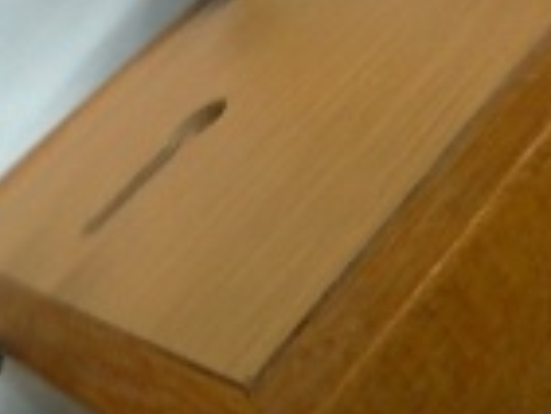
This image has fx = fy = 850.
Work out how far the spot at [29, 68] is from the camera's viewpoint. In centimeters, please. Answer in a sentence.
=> In this image, the depth of the spot at [29, 68] is roughly 20.8 cm.
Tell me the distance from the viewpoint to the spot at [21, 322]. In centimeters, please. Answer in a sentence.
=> The distance from the camera to the spot at [21, 322] is 9.9 cm.
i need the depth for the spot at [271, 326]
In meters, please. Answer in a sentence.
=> The camera is separated from the spot at [271, 326] by 0.068 m.
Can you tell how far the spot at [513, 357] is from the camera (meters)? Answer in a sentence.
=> The range from the camera to the spot at [513, 357] is 0.063 m.
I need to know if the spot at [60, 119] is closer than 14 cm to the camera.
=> no
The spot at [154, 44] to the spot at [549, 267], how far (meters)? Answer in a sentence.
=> distance from the spot at [154, 44] to the spot at [549, 267] is roughly 0.152 m
